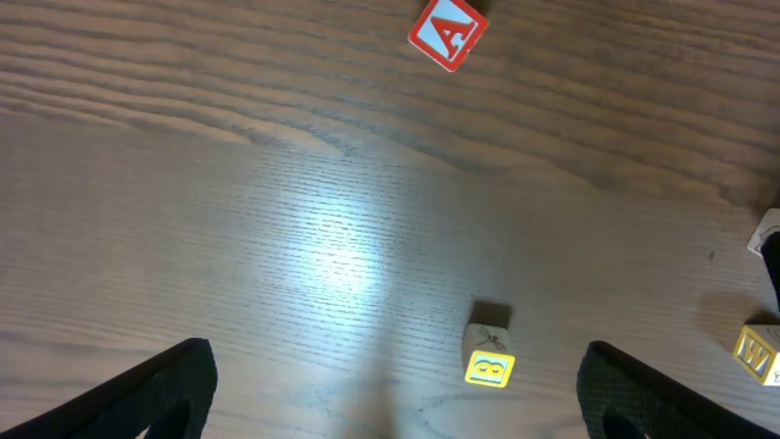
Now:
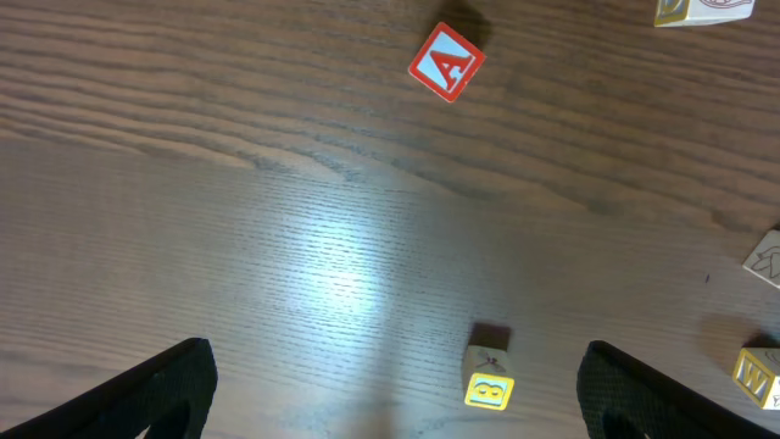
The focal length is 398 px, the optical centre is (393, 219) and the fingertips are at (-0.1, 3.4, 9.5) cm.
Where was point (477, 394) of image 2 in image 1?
[477, 372]
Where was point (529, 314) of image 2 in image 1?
[531, 291]
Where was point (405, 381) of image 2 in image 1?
[404, 359]
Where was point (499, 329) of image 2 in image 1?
[500, 307]
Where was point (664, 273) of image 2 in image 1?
[668, 250]
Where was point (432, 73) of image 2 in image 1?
[432, 41]
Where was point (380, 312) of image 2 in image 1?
[380, 290]
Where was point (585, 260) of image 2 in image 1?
[588, 237]
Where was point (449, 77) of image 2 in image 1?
[450, 45]
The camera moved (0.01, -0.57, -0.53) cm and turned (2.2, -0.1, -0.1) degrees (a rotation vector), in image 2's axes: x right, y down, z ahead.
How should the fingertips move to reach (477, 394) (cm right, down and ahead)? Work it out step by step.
Match in image 1: (477, 372)
Lens distortion: small
Corrected for the turn = (477, 372) rotated by (-2.2, 0.1, 0.1) degrees = (479, 390)
Disparity in y = 390 - 394 = -4 px, too small to triangulate
Depth by eye ≈ 27.8 cm
Right of the camera = (x - centre x) · depth / focal length = (477 - 393) · 27.8 / 398 = 5.9 cm
Down from the camera = (y - centre y) · depth / focal length = (394 - 219) · 27.8 / 398 = 12.2 cm
From the fingertips = (right, down, depth) - fingertips = (5.9, 12.2, 27.8) - (-0.1, 3.4, 9.5) = (6.0, 8.8, 18.3) cm
Between the fingers? no
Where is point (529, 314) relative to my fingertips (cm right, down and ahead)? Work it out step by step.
Match in image 1: (531, 291)
Lens distortion: small
Corrected for the turn = (531, 291) rotated by (-2.2, 0.1, 0.1) degrees = (533, 307)
Disparity in y = 307 - 314 = -7 px, too small to triangulate
Depth by eye ≈ 28.8 cm
Right of the camera = (x - centre x) · depth / focal length = (529 - 393) · 28.8 / 398 = 9.8 cm
Down from the camera = (y - centre y) · depth / focal length = (314 - 219) · 28.8 / 398 = 6.9 cm
From the fingertips = (right, down, depth) - fingertips = (9.8, 6.9, 28.8) - (-0.1, 3.4, 9.5) = (9.9, 3.5, 19.3) cm
Between the fingers? no
